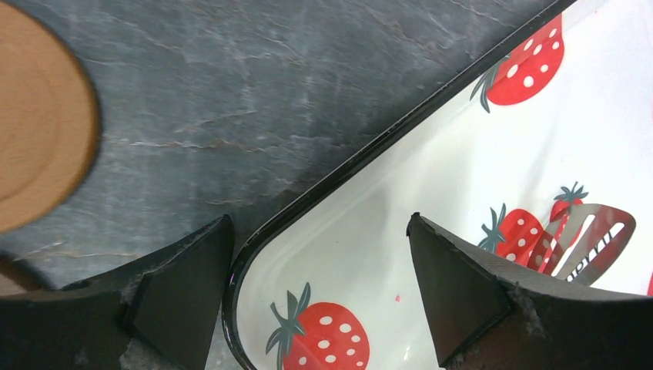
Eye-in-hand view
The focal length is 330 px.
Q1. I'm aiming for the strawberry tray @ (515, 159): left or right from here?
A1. right

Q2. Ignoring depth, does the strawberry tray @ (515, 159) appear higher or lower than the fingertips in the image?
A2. higher

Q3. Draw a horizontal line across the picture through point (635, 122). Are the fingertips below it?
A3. yes

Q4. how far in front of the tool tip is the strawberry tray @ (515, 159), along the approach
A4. 0.052 m

